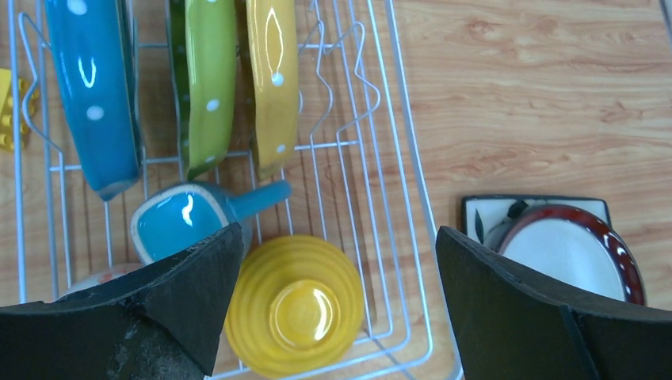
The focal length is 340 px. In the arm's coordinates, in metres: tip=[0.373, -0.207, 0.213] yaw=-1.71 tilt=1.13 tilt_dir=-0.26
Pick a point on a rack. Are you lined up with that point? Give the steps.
Rack: at (349, 170)
Where the gripper would land if it went straight down: (297, 251)
Offset right in the picture: about 0.058 m
Offset up in the picture: about 0.090 m
Picture right, in the arm's axes = (cos(yaw), sin(yaw)) = (cos(-1.71), sin(-1.71)) = (-0.139, -0.990)
Picture up, in the arm's axes = (-sin(yaw), cos(yaw)) = (0.990, -0.139)
Move = offset right * picture right + offset up * picture up = 0.058 * (-0.139, -0.990) + 0.090 * (0.990, -0.139) = (0.081, -0.070) m
Goal = tip + move = (0.373, -0.207) + (0.081, -0.070) = (0.454, -0.277) m
Distance to move = sqrt(0.081^2 + (-0.070)^2) = 0.107 m
Lined up (within 0.02 m)? 0.107 >= 0.02, so no
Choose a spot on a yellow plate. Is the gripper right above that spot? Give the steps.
Yellow plate: at (295, 317)
Where the gripper would land if it went straight down: (297, 251)
Offset right in the picture: about -0.003 m
Offset up in the picture: about -0.051 m
Picture right, in the arm's axes = (cos(yaw), sin(yaw)) = (cos(-1.71), sin(-1.71)) = (-0.139, -0.990)
Picture up, in the arm's axes = (-sin(yaw), cos(yaw)) = (0.990, -0.139)
Move = offset right * picture right + offset up * picture up = -0.003 * (-0.139, -0.990) + (-0.051) * (0.990, -0.139) = (-0.050, 0.010) m
Goal = tip + move = (0.373, -0.207) + (-0.050, 0.010) = (0.323, -0.197) m
Distance to move = sqrt((-0.050)^2 + 0.010^2) = 0.051 m
Lined up (within 0.02 m)? 0.051 >= 0.02, so no
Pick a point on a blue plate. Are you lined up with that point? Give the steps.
Blue plate: at (89, 35)
Where the gripper would land if it went straight down: (297, 251)
Offset right in the picture: about -0.114 m
Offset up in the picture: about 0.087 m
Picture right, in the arm's axes = (cos(yaw), sin(yaw)) = (cos(-1.71), sin(-1.71)) = (-0.139, -0.990)
Picture up, in the arm's axes = (-sin(yaw), cos(yaw)) = (0.990, -0.139)
Move = offset right * picture right + offset up * picture up = -0.114 * (-0.139, -0.990) + 0.087 * (0.990, -0.139) = (0.102, 0.101) m
Goal = tip + move = (0.373, -0.207) + (0.102, 0.101) = (0.475, -0.106) m
Distance to move = sqrt(0.102^2 + 0.101^2) = 0.144 m
Lined up (within 0.02 m)? 0.144 >= 0.02, so no
